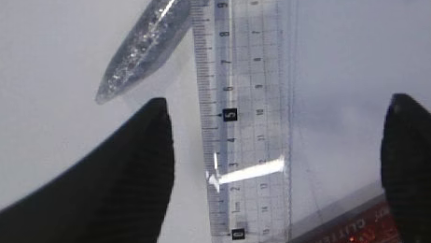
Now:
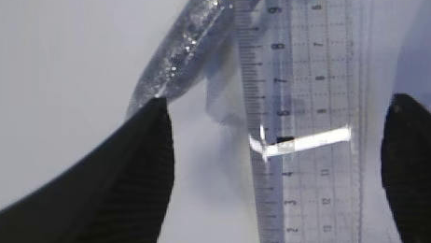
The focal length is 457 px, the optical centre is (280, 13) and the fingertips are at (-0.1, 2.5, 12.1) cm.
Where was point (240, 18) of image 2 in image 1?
[194, 11]
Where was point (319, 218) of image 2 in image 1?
[258, 200]
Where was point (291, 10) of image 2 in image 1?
[235, 5]
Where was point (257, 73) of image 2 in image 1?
[207, 56]
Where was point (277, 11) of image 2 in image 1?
[224, 6]
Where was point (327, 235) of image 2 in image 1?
[265, 215]
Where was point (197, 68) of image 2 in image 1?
[158, 53]
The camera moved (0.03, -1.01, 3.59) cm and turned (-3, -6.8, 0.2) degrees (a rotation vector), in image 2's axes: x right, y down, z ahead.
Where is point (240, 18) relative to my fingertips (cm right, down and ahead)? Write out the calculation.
Same point in image 1: (194, 11)
Lens distortion: small
Corrected for the turn = (194, 11) rotated by (3, 6.8, -0.2) degrees = (249, -13)
Shift in y = -13 - 18 = -31 px
Pixels from centre = -13 - 13 = -26 px
Depth = (focal length * move down - pixels from centre * move ahead) / shift = (457 * (-1.01) - (-26) * 3.59) / (-31) = (-461.57 - (-93.34)) / (-31) = -368.23 / (-31) = 11.9 cm
Right of the camera = (x - centre x) * depth / focal length = (240 - 280) * 11.9 / 457 = -1.0 cm
Down from the camera = (y - centre y) * depth / focal length = (18 - 13) * 11.9 / 457 = 0.1 cm
From the fingertips = (right, down, depth) - fingertips = (-1.0, 0.1, 11.9) - (-0.1, 2.5, 12.1) = (-0.9, -2.4, -0.2) cm
Between the fingers? no
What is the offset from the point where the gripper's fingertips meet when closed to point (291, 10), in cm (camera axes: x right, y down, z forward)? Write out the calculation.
Same point in image 1: (235, 5)
Lens distortion: small
Corrected for the turn = (235, 5) rotated by (3, 6.8, -0.2) degrees = (289, -19)
Shift in y = -19 - 10 = -29 px
Pixels from centre = -19 - 13 = -32 px
Depth = (focal length * move down - pixels from centre * move ahead) / shift = (457 * (-1.01) - (-32) * 3.59) / (-29) = (-461.57 - (-114.88)) / (-29) = -346.69 / (-29) = 12.0 cm
Right of the camera = (x - centre x) * depth / focal length = (291 - 280) * 12.0 / 457 = 0.3 cm
Down from the camera = (y - centre y) * depth / focal length = (10 - 13) * 12.0 / 457 = -0.1 cm
From the fingertips = (right, down, depth) - fingertips = (0.3, -0.1, 12.0) - (-0.1, 2.5, 12.1) = (0.4, -2.6, -0.1) cm
Between the fingers? no
